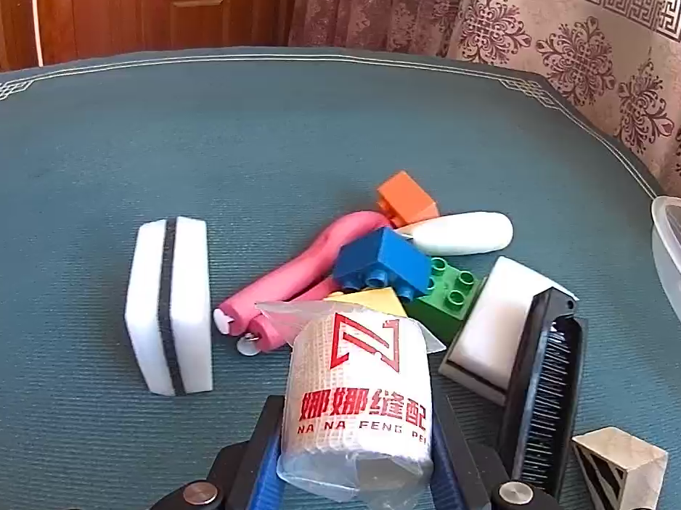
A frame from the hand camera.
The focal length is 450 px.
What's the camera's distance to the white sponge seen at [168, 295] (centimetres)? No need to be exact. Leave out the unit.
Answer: 15
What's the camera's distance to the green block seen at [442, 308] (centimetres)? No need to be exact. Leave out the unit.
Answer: 20
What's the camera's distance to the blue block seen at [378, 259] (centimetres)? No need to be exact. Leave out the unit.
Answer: 18
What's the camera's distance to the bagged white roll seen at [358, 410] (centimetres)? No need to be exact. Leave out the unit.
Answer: 9
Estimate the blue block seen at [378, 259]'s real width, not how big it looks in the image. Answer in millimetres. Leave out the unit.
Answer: 25
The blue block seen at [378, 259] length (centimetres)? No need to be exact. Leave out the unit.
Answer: 4
